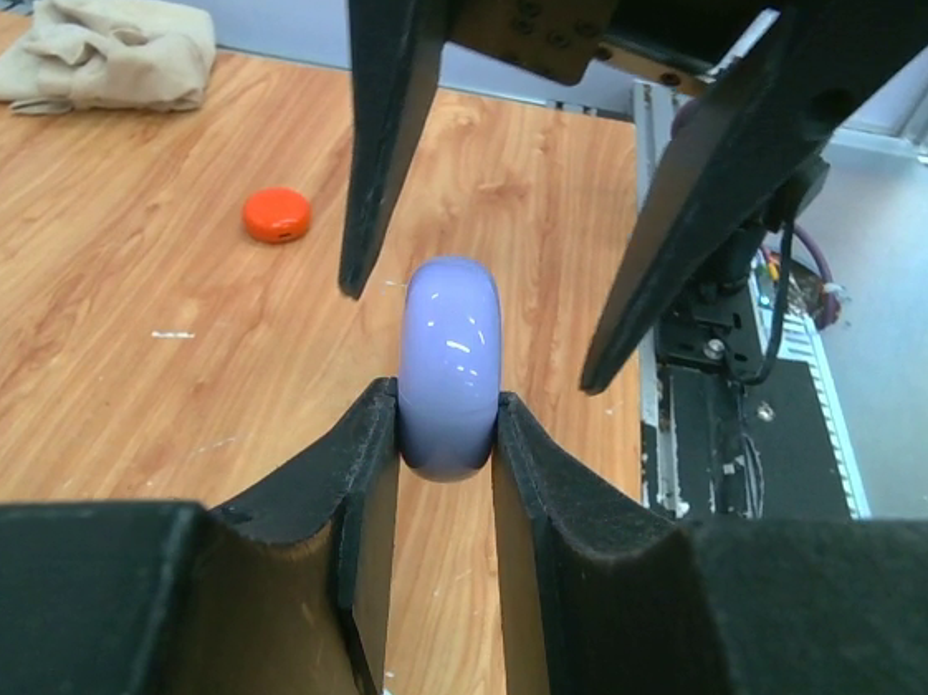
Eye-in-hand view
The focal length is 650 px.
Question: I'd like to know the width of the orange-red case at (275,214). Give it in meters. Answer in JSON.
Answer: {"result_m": 0.049}

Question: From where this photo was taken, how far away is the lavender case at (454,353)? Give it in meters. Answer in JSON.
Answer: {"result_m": 0.126}

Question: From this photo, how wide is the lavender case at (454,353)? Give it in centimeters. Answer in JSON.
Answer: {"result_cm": 2.0}

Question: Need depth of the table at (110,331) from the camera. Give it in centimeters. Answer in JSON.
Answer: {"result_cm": 40.0}

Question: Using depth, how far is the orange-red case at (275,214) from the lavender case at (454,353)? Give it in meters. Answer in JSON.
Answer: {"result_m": 0.372}

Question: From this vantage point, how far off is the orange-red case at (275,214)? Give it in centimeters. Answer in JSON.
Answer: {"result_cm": 46.6}

